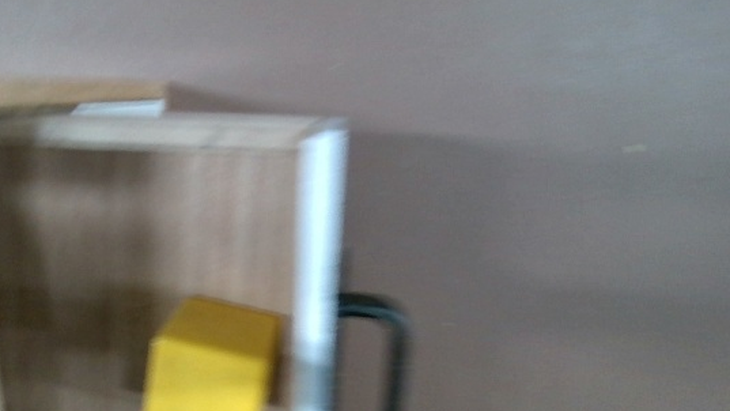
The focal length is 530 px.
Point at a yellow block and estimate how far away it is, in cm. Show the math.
Pixel: (215, 349)
Opposite edges: (148, 361), (270, 386)
Apparent size = √((270 - 148)² + (386 - 361)²) = 125 px
Actual size ≈ 4.9 cm
Depth = focal length × actual size / apparent size = 530 × 4.9 / 125 = 20.8 cm
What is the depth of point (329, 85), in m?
0.358
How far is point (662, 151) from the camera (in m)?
0.337
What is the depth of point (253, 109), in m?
0.369
